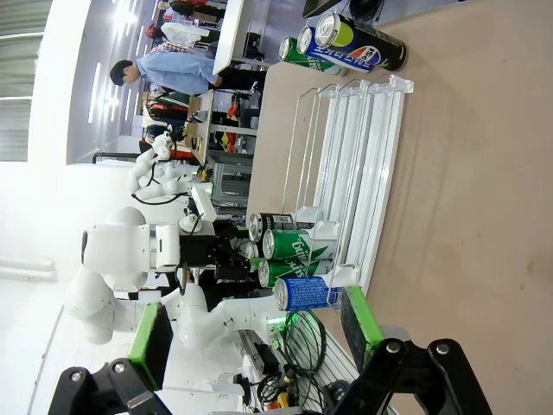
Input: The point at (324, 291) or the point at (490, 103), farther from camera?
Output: the point at (324, 291)
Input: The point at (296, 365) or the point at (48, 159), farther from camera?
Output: the point at (48, 159)
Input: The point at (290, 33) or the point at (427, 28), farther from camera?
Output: the point at (290, 33)
